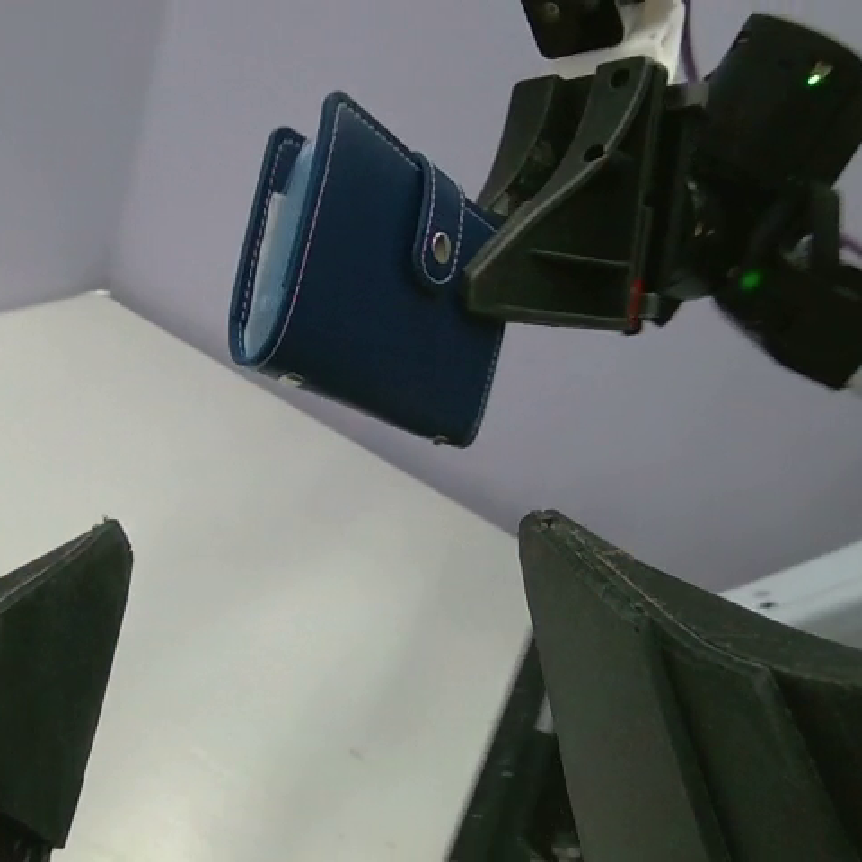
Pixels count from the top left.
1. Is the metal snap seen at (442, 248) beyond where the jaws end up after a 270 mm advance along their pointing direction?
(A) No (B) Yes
(A)
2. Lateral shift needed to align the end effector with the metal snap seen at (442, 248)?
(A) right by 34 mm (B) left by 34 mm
(A)
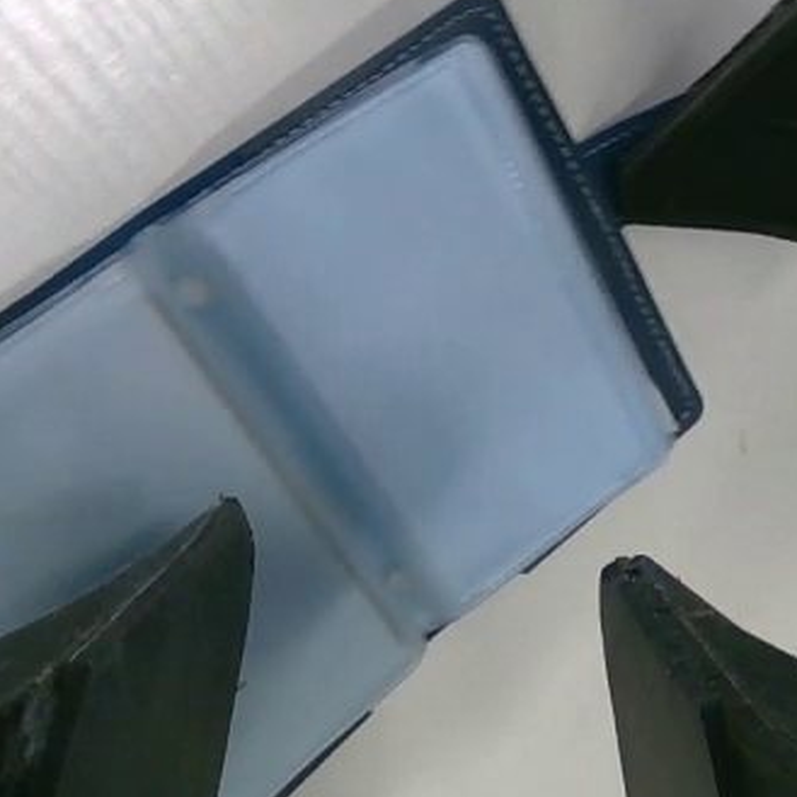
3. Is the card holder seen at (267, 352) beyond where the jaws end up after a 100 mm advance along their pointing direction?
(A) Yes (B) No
(B)
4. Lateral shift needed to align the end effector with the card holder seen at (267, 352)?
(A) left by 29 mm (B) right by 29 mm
(A)
